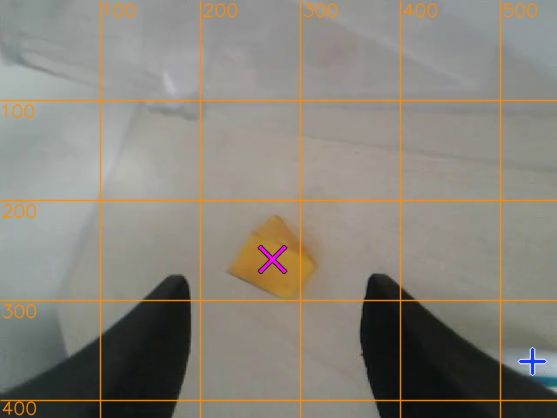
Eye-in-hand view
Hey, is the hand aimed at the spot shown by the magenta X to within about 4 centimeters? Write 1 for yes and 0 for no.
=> 0
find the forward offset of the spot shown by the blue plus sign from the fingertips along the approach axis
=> 3.2 centimeters.
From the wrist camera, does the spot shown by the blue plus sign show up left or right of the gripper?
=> Right.
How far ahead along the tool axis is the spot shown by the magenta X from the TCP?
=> 14.5 centimeters.
